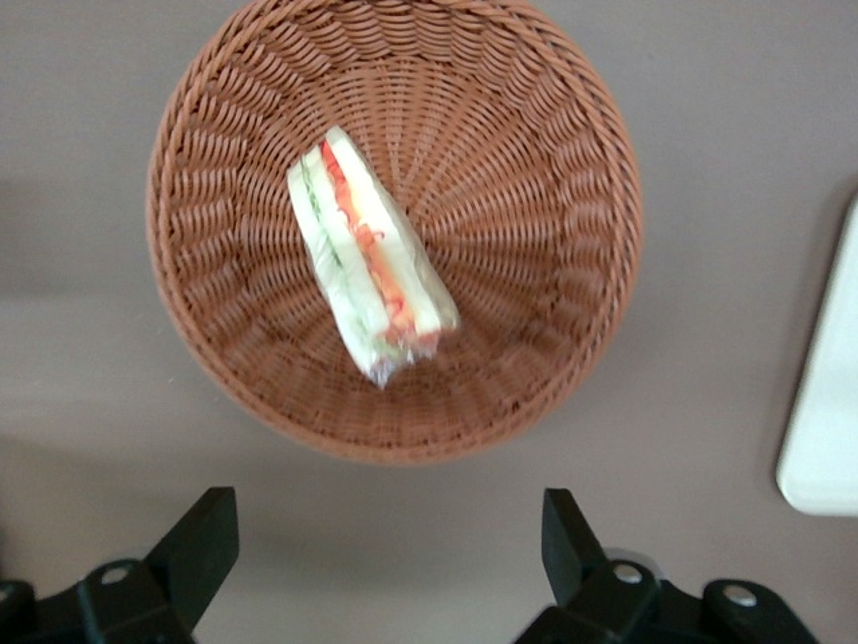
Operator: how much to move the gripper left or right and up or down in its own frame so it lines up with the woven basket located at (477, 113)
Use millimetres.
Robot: right by 41, up by 157
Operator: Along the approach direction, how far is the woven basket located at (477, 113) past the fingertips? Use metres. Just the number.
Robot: 0.19
